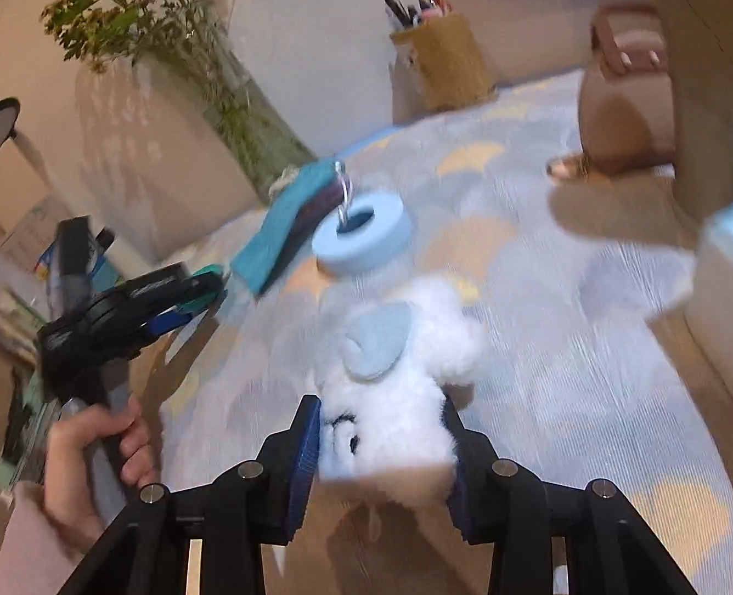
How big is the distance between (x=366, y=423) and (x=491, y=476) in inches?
1.65

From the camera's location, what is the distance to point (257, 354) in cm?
20.5

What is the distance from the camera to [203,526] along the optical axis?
5.3 centimetres

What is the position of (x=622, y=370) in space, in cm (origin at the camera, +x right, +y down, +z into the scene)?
(8.9, 2.4, 9.1)

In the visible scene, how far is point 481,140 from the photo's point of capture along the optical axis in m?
0.25

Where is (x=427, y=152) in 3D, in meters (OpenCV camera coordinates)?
(0.053, -0.129, 0.278)

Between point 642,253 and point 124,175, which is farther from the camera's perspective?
point 124,175

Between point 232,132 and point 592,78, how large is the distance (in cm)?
37.7

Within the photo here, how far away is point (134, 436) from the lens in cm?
16.9

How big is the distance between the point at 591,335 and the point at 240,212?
50.5 centimetres

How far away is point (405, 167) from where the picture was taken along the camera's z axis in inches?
10.91

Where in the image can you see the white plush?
(402, 395)

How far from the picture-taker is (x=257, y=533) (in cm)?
6.0

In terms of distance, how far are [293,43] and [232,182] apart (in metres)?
0.23

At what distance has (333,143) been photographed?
0.43m

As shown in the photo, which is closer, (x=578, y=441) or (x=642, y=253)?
(x=578, y=441)

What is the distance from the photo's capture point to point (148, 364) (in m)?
0.29

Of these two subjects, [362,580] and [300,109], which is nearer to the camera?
[362,580]
